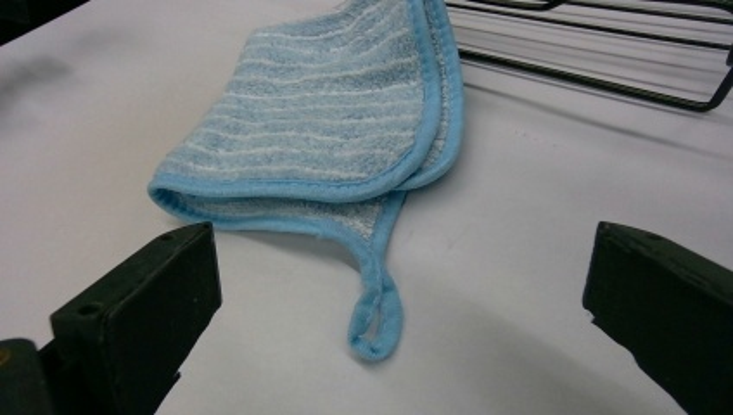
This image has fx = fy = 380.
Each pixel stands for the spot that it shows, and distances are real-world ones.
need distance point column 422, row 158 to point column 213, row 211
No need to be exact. roughly 11 cm
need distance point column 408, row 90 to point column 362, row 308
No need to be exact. roughly 11 cm
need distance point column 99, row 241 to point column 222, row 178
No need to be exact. roughly 9 cm
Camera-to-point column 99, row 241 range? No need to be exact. Approximately 21 cm.
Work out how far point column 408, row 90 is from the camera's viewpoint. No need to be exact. It's roughly 20 cm from the lens.
